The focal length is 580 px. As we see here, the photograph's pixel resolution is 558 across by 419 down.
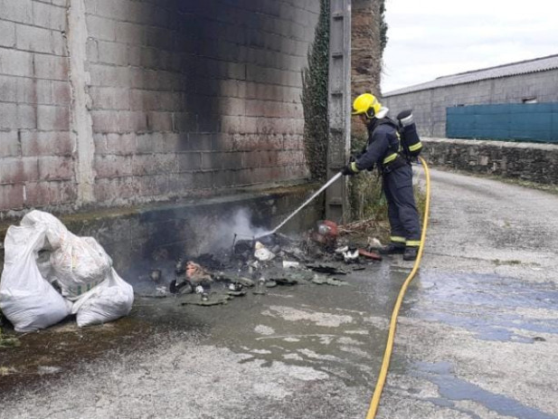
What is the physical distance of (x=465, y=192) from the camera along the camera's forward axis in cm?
1303

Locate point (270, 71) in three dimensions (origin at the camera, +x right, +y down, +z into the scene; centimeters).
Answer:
(-11, -180, 761)

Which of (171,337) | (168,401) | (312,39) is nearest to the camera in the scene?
(168,401)

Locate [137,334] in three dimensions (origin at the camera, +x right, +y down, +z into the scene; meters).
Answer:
(-1.02, 0.89, 4.14)

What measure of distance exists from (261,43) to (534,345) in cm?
494

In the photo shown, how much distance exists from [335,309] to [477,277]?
190 centimetres

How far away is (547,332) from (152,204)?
3.71m

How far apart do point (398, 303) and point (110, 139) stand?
297 cm

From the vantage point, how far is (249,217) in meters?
7.00

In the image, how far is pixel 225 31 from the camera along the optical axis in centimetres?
668

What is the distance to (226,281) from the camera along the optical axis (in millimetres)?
5536

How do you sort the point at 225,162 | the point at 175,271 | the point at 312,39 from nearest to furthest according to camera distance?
1. the point at 175,271
2. the point at 225,162
3. the point at 312,39

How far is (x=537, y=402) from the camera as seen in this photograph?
312 centimetres

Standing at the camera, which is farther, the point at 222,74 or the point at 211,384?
the point at 222,74

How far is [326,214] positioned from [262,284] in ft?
9.73

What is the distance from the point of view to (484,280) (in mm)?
5751

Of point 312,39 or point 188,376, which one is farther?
point 312,39

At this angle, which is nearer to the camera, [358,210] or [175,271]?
[175,271]

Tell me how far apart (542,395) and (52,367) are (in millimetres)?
2832

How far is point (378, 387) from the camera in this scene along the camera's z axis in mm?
3195

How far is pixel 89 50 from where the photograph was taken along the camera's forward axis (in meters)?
5.11

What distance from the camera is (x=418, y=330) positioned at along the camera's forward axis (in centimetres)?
427

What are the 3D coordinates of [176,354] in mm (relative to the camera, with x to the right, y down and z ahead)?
(-663, 938, 3757)
